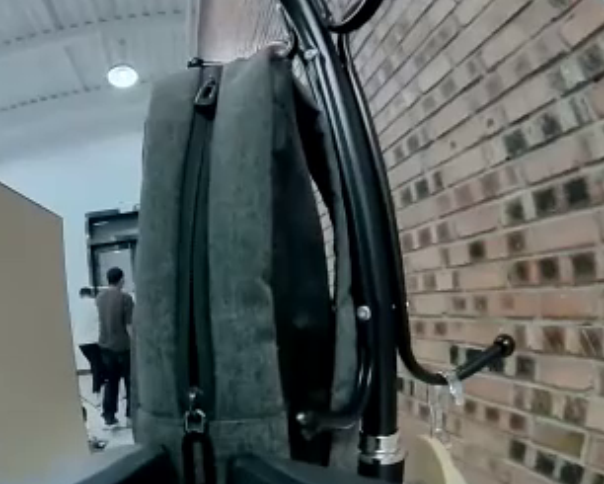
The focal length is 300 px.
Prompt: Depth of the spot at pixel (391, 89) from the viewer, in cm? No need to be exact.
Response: 85 centimeters.

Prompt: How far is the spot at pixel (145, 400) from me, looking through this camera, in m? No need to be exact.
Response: 0.09 meters.

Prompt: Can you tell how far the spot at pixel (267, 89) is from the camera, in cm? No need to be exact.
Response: 16 centimeters.

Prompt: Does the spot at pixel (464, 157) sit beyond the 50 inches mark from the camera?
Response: No.

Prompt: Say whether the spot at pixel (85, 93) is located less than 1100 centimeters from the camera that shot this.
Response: Yes.

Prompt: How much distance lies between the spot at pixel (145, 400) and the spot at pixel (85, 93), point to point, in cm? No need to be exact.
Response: 634 centimeters.

